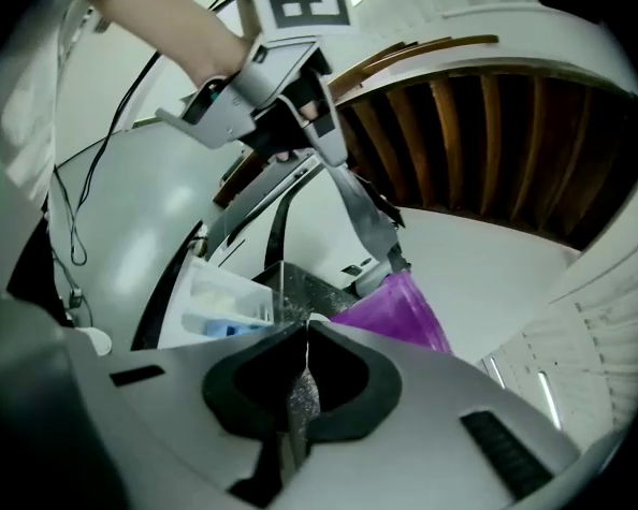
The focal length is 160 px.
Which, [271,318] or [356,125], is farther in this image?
[356,125]

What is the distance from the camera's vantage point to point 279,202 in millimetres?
579

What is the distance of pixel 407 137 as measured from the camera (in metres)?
0.916

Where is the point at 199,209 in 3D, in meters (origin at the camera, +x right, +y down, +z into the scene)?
(-1.156, -0.424, 1.299)

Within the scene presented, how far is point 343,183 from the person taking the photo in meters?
0.495

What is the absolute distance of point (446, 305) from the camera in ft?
3.845

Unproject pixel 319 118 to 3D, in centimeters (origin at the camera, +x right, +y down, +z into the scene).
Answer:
(0.2, -11.1, 10.7)

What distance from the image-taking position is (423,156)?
103.6 centimetres

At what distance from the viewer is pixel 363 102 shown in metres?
0.853

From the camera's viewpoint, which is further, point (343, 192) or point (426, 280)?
point (426, 280)

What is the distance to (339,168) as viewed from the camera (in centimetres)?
53.6

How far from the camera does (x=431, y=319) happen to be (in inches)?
6.17

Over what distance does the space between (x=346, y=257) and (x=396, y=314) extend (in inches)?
14.76

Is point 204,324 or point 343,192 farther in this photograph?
point 343,192

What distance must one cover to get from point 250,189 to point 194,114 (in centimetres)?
75.3

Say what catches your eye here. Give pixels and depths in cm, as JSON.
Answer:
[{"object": "purple tub", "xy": [399, 307], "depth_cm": 18.6}]

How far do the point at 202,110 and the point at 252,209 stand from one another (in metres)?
0.609

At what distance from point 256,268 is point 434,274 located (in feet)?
4.817
